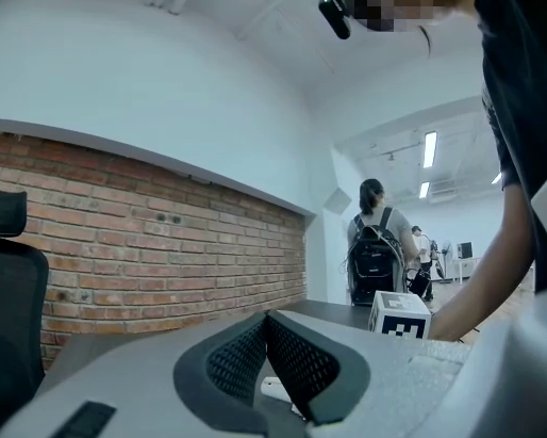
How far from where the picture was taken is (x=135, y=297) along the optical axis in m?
0.490

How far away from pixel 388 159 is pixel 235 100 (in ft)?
11.744

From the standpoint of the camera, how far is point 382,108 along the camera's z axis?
3.979 feet

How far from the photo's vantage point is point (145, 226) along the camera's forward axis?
58.7 cm

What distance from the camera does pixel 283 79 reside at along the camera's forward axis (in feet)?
5.330

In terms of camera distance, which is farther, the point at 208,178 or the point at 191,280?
the point at 208,178

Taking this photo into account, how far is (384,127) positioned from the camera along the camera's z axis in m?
1.242

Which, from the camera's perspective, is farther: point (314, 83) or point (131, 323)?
point (314, 83)

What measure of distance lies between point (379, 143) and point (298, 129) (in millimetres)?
2264

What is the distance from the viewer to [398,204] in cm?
454.9

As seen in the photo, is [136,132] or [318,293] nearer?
[136,132]

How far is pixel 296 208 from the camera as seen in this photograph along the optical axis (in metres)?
1.274

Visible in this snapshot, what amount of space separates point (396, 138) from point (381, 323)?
12.053ft

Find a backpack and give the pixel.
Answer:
(375, 248)

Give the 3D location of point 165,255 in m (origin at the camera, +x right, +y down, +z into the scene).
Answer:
(-0.488, 0.159, 0.627)

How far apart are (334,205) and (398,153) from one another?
281.3 cm

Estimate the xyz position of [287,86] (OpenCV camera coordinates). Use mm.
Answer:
(182, -1595, 1641)

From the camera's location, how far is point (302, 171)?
4.545ft
